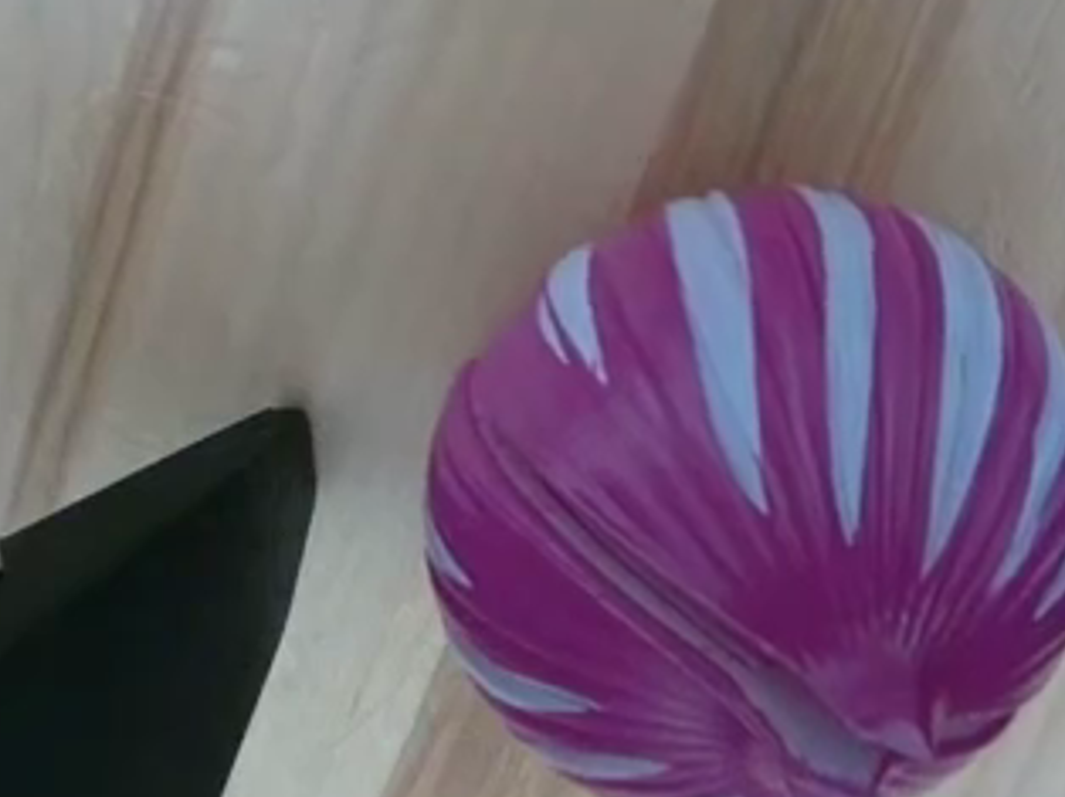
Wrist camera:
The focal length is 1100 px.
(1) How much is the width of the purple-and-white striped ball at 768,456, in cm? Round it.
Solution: 5
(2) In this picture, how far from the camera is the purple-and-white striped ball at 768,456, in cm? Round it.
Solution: 8
